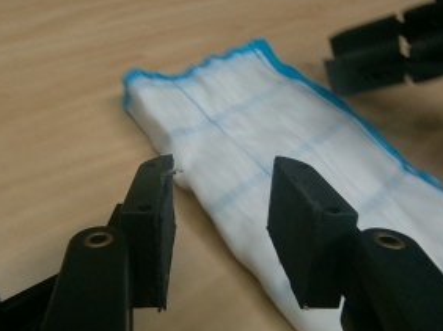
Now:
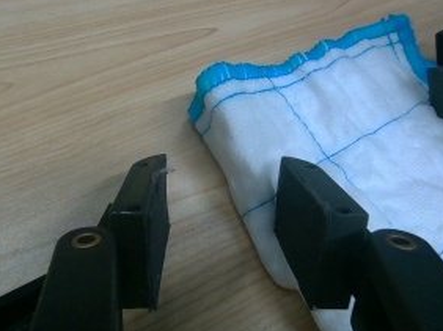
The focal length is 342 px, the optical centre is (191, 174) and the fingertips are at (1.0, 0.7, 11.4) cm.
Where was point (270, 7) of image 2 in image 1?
[180, 39]
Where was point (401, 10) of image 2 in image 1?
[262, 35]
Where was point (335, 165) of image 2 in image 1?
[212, 125]
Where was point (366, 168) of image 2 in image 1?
[233, 126]
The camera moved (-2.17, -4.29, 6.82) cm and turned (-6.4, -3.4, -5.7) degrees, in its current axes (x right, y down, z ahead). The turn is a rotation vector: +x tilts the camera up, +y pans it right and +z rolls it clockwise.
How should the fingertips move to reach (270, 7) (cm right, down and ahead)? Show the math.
Match in image 1: (180, 39)
Lens distortion: small
Corrected for the turn = (180, 39) rotated by (6.4, 3.4, 5.7) degrees = (216, -7)
Disparity in x = 216 - 270 = -54 px
Pixels from centre = 216 - 191 = 25 px
Depth = (focal length · move right - pixels from centre · move ahead) / disparity = (342 · (-2.17) - 25 · 6.82) / (-54) = (-742.14 - 170.5) / (-54) = -912.64 / (-54) = 16.9 cm
Right of the camera = (x - centre x) · depth / focal length = (270 - 191) · 16.9 / 342 = 3.9 cm
Down from the camera = (y - centre y) · depth / focal length = (7 - 174) · 16.9 / 342 = -8.3 cm
Offset = (right, down, depth) - fingertips = (3.9, -8.3, 16.9) - (1.0, 0.7, 11.4) = (2.9, -9.0, 5.5) cm
Between the fingers? no
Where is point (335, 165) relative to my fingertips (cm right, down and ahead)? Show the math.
Match in image 1: (212, 125)
Lens distortion: small
Corrected for the turn = (212, 125) rotated by (6.4, 3.4, 5.7) degrees = (240, 88)
Disparity in x = 240 - 335 = -95 px
Pixels from centre = 240 - 191 = 49 px
Depth = (focal length · move right - pixels from centre · move ahead) / disparity = (342 · (-2.17) - 49 · 6.82) / (-95) = (-742.14 - 334.18) / (-95) = -1076.32 / (-95) = 11.3 cm
Right of the camera = (x - centre x) · depth / focal length = (335 - 191) · 11.3 / 342 = 4.8 cm
Down from the camera = (y - centre y) · depth / focal length = (165 - 174) · 11.3 / 342 = -0.3 cm
Offset = (right, down, depth) - fingertips = (4.8, -0.3, 11.3) - (1.0, 0.7, 11.4) = (3.8, -1.0, -0.1) cm
Between the fingers? maybe
